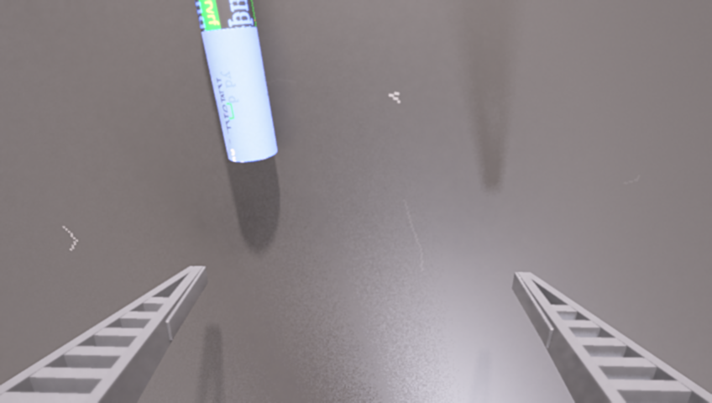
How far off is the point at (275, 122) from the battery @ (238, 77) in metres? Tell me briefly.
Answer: About 0.021 m, straight-line.
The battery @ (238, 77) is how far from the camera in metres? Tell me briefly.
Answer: 0.110 m from the camera.
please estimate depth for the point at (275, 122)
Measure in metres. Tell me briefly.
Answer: Maybe 0.129 m.
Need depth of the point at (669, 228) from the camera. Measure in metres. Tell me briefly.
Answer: Around 0.148 m.
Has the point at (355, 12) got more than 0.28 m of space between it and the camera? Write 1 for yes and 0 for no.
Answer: 0
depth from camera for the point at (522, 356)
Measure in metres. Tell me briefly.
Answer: Looks like 0.167 m.
